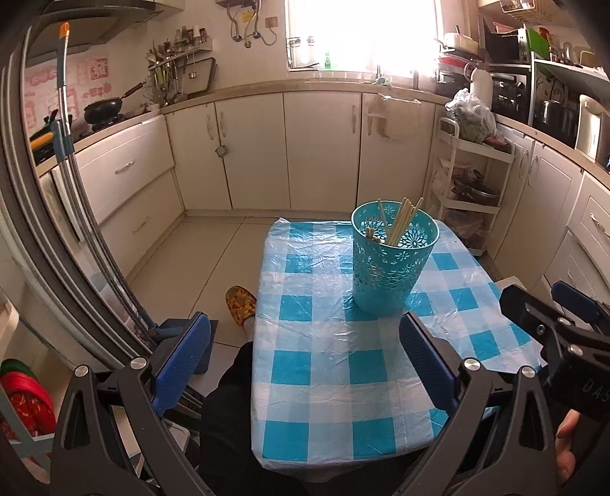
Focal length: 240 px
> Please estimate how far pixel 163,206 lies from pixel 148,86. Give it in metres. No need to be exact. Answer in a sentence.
The distance separating pixel 163,206 and pixel 148,86 is roughly 1.05 metres.
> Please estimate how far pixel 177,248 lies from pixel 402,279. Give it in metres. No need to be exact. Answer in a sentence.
The distance separating pixel 177,248 and pixel 402,279 is roughly 1.28 metres.
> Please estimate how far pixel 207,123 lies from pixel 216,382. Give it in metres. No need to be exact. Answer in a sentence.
The distance separating pixel 207,123 and pixel 216,382 is roughly 1.21 metres.
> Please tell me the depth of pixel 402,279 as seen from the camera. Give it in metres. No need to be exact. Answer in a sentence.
Relative to the camera, pixel 402,279 sits at a depth of 0.31 metres.
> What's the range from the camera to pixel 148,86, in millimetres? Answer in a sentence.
Relative to the camera, pixel 148,86 sits at a depth of 1184 millimetres.
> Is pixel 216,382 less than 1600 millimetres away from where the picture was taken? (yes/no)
yes
